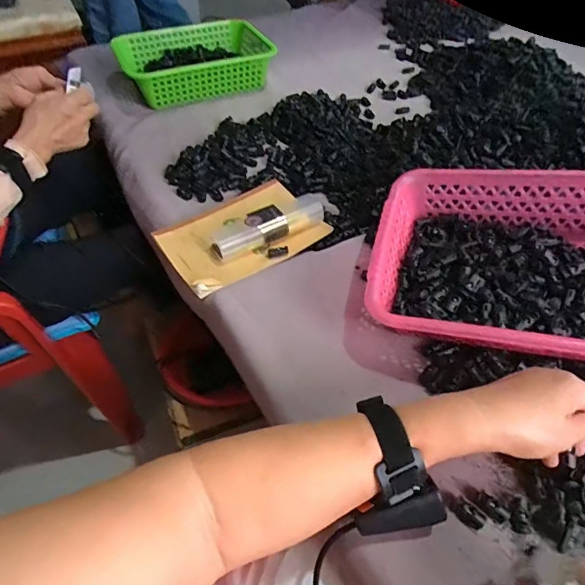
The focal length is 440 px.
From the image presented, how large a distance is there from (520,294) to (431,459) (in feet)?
0.726

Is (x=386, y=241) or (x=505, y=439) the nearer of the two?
(x=505, y=439)

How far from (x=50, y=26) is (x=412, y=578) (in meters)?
1.554

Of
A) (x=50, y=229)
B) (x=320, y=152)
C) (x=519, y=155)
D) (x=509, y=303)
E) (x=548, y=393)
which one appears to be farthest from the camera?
(x=50, y=229)

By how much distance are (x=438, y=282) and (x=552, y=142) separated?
11.58 inches

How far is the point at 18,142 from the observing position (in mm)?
566

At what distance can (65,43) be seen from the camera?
1.294m

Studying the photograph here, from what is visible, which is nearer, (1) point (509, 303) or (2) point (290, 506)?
(2) point (290, 506)

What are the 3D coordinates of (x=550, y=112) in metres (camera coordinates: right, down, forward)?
(0.372, -0.261, 0.631)

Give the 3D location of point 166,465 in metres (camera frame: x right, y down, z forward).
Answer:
(-0.083, 0.114, 0.287)

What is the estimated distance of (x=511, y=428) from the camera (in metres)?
0.313

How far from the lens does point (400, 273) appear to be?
49.8cm

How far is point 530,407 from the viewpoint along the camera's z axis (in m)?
0.316

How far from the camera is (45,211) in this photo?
814 millimetres

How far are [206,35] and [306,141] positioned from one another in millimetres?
422

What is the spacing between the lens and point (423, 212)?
0.558m

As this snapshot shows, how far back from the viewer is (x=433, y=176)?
1.706 ft

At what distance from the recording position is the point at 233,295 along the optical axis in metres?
0.527

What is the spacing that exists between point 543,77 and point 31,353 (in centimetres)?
104.5

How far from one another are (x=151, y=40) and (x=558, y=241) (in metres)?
0.865

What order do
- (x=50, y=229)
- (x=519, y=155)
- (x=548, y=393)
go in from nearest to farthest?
(x=548, y=393)
(x=519, y=155)
(x=50, y=229)

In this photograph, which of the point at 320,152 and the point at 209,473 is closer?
the point at 209,473

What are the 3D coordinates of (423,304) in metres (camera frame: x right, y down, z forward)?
(0.136, 0.012, 0.453)
